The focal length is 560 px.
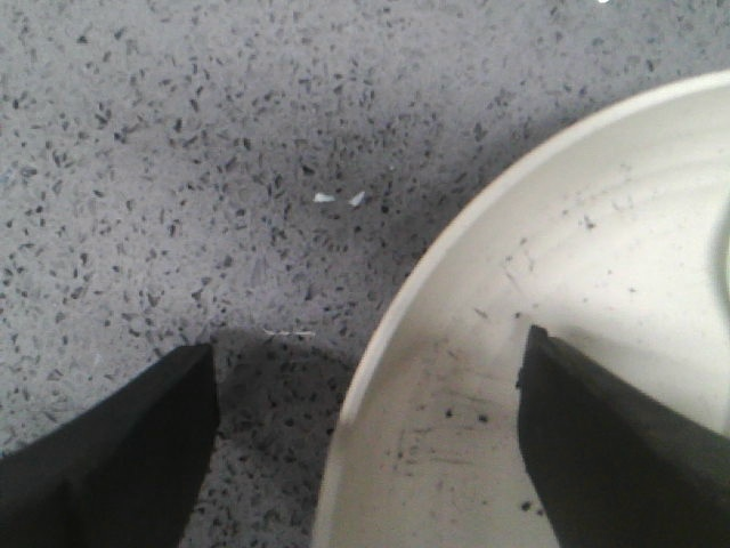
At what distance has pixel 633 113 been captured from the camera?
109mm

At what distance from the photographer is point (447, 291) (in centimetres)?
11.9

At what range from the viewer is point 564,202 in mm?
120

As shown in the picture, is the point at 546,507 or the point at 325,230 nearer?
the point at 546,507

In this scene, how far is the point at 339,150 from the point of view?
136 millimetres

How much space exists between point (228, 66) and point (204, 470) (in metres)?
0.09

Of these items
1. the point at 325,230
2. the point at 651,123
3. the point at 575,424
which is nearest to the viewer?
the point at 575,424

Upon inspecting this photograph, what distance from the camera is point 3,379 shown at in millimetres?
129

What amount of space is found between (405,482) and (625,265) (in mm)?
70

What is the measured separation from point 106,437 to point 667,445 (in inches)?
2.91

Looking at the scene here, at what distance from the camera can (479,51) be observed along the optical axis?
0.14 m

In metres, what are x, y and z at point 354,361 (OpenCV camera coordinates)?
(-0.003, 0.026, 0.130)

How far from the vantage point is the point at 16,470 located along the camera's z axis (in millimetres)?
67

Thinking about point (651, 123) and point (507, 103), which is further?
point (507, 103)

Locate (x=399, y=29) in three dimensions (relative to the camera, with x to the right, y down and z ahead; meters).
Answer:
(0.008, -0.054, 0.140)

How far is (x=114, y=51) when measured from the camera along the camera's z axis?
13.8 cm

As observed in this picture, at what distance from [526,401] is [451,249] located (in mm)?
33

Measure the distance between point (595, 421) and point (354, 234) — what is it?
0.222 ft

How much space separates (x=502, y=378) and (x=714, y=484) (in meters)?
0.07

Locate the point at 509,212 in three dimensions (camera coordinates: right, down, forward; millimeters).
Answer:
(29, -7, 113)

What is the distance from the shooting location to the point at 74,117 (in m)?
0.14

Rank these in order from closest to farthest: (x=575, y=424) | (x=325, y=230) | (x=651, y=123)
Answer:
(x=575, y=424) < (x=651, y=123) < (x=325, y=230)

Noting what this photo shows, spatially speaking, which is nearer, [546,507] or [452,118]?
[546,507]
